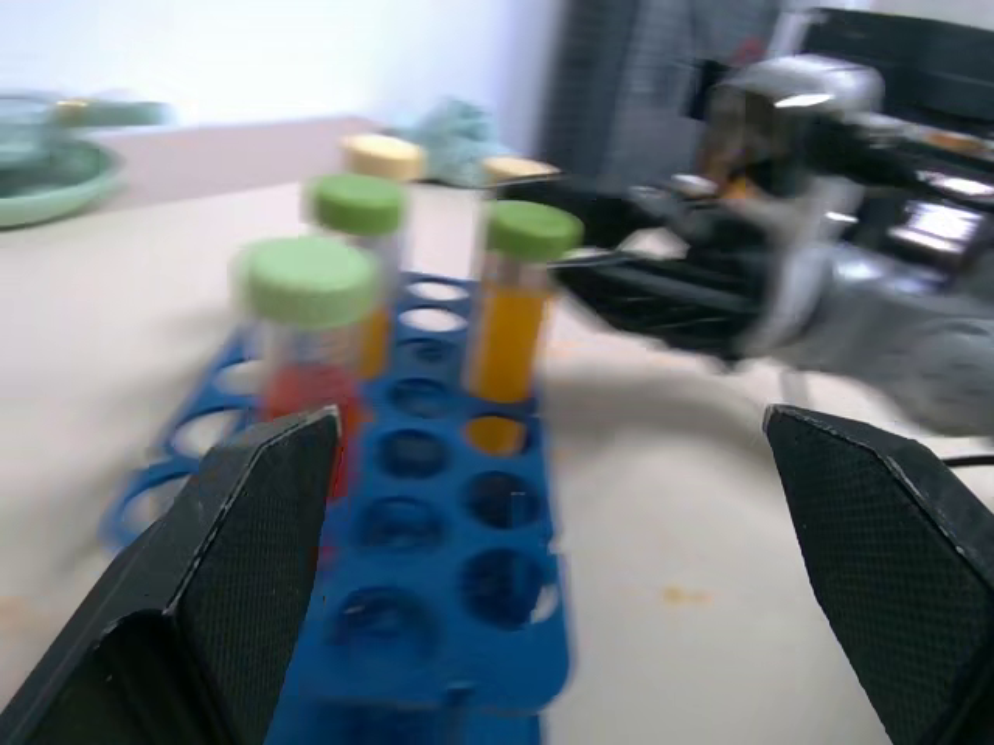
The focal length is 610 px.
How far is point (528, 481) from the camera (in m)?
0.210
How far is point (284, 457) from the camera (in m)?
0.080
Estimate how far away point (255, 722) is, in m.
0.068
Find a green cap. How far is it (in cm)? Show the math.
Position in the image: (530, 232)
Opposite edges: (487, 225), (579, 240)
Apparent size = √((579 - 487)² + (240 - 225)²) = 93 px
True size ≈ 3.4 cm
Depth = focal length · true size / apparent size = 610 · 3.4 / 93 = 22.3 cm
